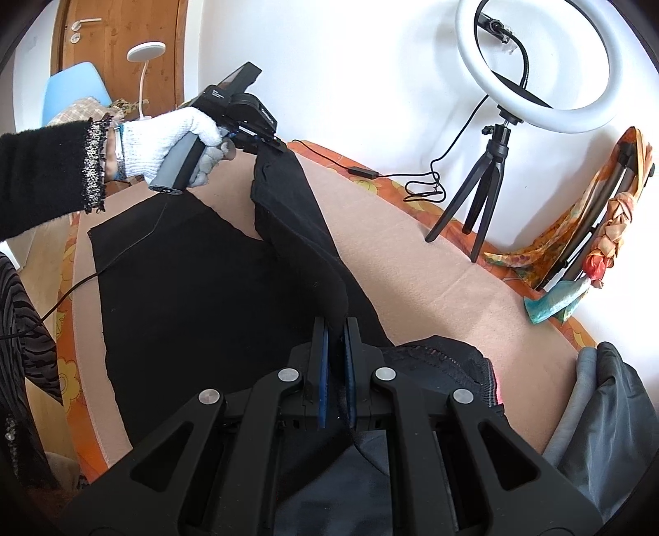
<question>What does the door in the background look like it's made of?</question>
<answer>It looks like it's made of wood.</answer>
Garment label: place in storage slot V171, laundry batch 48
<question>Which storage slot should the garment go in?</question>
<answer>It should go in storage slot V171.</answer>
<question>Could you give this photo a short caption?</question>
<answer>Gloved hand lifting black fabric with a handheld gripper</answer>
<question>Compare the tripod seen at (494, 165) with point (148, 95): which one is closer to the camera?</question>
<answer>tripod seen at (494, 165)</answer>
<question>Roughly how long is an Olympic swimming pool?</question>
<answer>An Olympic swimming pool is 50 metres long.</answer>
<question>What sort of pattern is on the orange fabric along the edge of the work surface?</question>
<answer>It has a floral pattern with yellow flowers.</answer>
